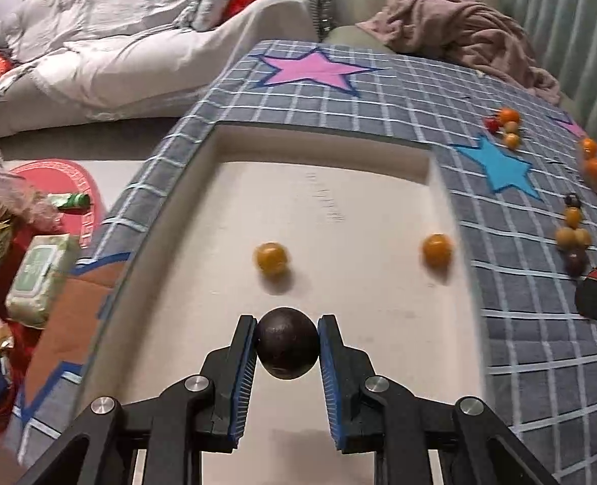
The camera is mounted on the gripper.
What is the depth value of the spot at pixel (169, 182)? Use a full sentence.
From where the picture was taken, the spot at pixel (169, 182) is about 260mm away.
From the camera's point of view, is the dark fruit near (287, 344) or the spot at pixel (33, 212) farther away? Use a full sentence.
Between the spot at pixel (33, 212) and the dark fruit near (287, 344), the one lying at greater depth is the spot at pixel (33, 212).
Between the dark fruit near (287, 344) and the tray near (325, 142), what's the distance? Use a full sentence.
The dark fruit near (287, 344) and the tray near (325, 142) are 213mm apart.
